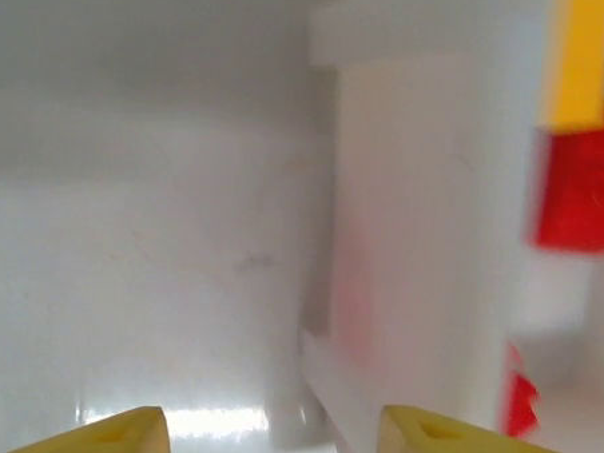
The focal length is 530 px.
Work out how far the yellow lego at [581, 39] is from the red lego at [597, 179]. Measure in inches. about 1.8 inches
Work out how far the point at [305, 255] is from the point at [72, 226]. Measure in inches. about 2.6 inches
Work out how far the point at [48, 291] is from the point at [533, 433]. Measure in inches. about 6.3 inches
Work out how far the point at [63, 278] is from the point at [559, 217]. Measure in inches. about 5.6 inches
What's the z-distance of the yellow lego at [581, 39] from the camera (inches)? about 5.2 inches
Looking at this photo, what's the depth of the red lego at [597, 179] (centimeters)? about 16.0 centimeters
